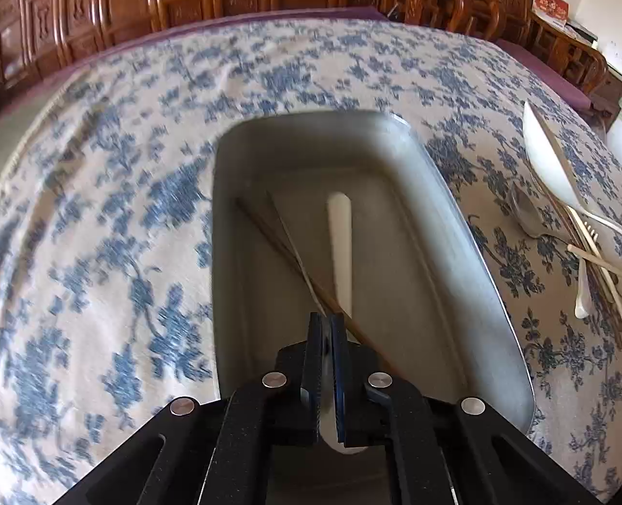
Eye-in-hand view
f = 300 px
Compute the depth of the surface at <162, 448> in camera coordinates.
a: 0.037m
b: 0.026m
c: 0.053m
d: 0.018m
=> c
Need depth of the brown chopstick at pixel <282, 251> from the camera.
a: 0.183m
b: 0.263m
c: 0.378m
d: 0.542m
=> a
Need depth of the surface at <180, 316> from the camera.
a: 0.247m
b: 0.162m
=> b
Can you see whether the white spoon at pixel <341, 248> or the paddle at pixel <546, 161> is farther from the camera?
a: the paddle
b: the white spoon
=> b
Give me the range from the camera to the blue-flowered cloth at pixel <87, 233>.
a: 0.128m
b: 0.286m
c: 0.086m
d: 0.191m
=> d
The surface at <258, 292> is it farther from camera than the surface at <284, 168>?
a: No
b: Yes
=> a
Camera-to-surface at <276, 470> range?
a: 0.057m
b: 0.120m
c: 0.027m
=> b
